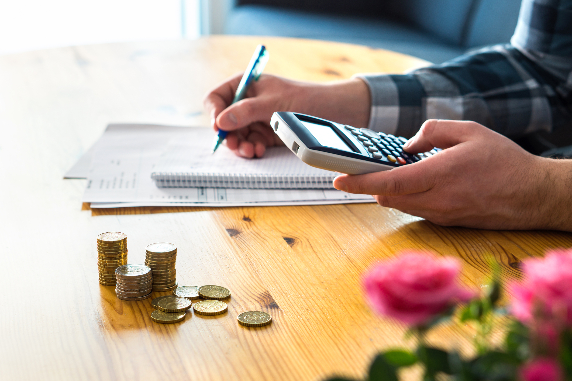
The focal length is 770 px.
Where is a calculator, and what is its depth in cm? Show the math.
Position in the image: (342, 144)
Edge pixels: (272, 127), (437, 153)
Span in the image = sqrt((437 - 272)**2 + (153 - 127)**2) = 167 px
Real span ~ 14.4 cm
Distance = focal length * real span / span in the image = 770 * 14.4 / 167 = 66.4 cm
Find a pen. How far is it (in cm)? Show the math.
Position in the image: (245, 83)
Edge pixels: (212, 151), (265, 46)
Span in the image = sqrt((265 - 212)**2 + (151 - 46)**2) = 118 px
Real span ~ 12.6 cm
Distance = focal length * real span / span in the image = 770 * 12.6 / 118 = 82.2 cm
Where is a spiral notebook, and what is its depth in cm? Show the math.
Position in the image: (233, 167)
Edge pixels: (158, 162), (334, 175)
Span in the image = sqrt((334 - 158)**2 + (175 - 162)**2) = 176 px
Real span ~ 17.8 cm
Distance = focal length * real span / span in the image = 770 * 17.8 / 176 = 77.9 cm
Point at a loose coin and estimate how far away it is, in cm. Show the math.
Position in the image: (254, 318)
Edge pixels: (237, 318), (272, 318)
Span in the image = 272 - 237 = 35 px
Real span ~ 2.5 cm
Distance = focal length * real span / span in the image = 770 * 2.5 / 35 = 55.0 cm
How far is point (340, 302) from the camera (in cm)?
57.4
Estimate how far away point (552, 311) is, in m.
0.371
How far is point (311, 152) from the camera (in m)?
0.642
